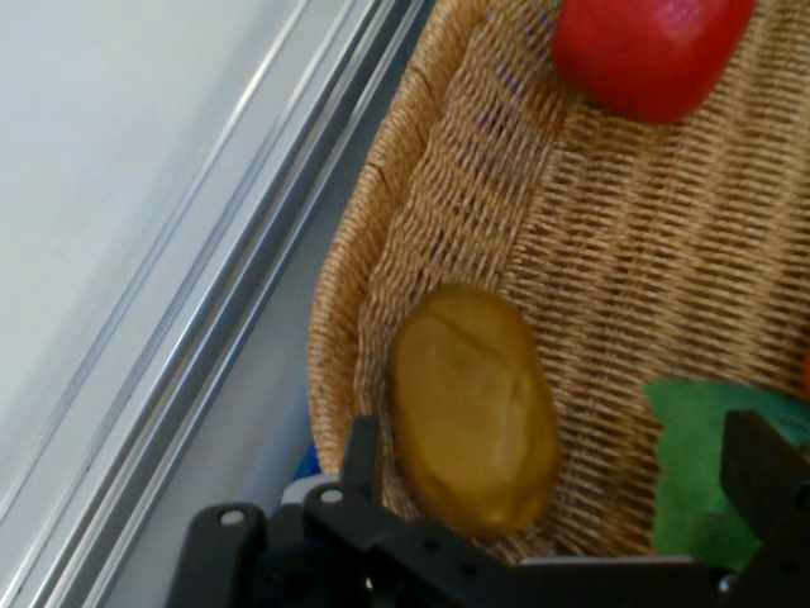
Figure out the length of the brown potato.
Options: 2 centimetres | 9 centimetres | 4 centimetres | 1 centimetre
9 centimetres

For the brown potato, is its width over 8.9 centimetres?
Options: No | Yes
No

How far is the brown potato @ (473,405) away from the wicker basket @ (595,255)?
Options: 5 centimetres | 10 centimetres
10 centimetres

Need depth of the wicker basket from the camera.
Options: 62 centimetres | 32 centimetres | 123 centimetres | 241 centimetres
32 centimetres

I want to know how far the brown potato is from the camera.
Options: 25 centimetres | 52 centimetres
25 centimetres

